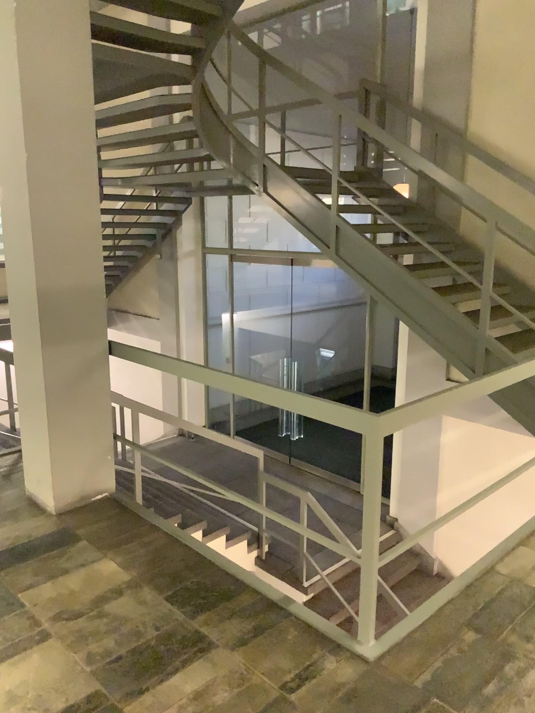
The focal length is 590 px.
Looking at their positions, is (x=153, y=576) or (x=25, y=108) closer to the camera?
(x=153, y=576)

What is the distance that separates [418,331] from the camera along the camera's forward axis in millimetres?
4301

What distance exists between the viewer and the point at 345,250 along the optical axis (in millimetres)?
4652

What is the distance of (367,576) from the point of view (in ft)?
6.95

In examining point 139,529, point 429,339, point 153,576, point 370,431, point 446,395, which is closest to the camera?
point 370,431

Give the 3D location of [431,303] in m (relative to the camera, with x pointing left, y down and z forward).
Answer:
(-1.19, -0.32, 4.24)

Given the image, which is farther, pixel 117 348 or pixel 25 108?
pixel 117 348

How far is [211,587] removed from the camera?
8.25 ft

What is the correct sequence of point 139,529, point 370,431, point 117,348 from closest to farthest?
point 370,431 < point 139,529 < point 117,348

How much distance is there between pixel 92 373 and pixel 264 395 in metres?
1.27

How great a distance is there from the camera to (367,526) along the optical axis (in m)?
2.09

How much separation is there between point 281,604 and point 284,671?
0.35m

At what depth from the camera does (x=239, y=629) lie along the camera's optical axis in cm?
227

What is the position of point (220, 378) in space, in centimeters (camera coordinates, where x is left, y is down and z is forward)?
(21, 13, 263)

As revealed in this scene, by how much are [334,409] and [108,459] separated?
177 centimetres

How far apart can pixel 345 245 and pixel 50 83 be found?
2505 mm

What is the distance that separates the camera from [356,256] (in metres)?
4.55

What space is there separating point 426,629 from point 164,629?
1010mm

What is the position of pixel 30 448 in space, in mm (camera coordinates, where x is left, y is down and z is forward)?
(1339, 567, 3354)

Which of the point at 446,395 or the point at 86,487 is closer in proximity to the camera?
the point at 446,395

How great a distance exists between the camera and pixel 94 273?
311 cm

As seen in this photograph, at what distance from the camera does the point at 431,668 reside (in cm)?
208

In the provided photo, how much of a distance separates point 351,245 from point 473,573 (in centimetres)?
269
